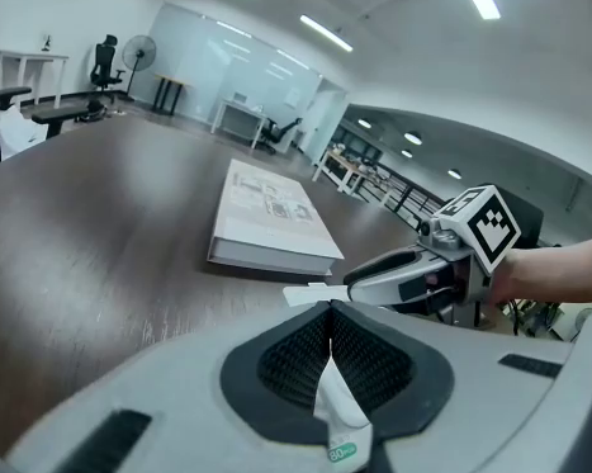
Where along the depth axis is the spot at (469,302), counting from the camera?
~0.15 m
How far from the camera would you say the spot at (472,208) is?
~0.14 m
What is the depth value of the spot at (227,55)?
~3.11 m
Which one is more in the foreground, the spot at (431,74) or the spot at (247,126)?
The spot at (431,74)
